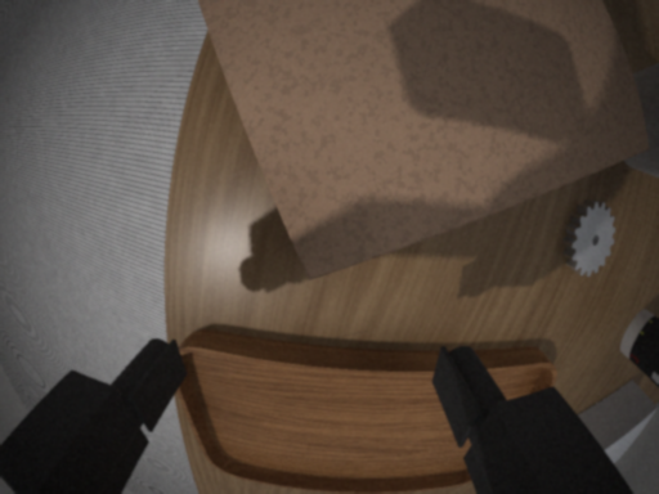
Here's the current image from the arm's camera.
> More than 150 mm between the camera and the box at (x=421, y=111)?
nope
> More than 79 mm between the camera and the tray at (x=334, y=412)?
yep
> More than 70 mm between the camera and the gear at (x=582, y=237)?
yep
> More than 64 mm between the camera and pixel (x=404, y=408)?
yep
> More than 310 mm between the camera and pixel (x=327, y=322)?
nope
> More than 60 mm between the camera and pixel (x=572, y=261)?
yep
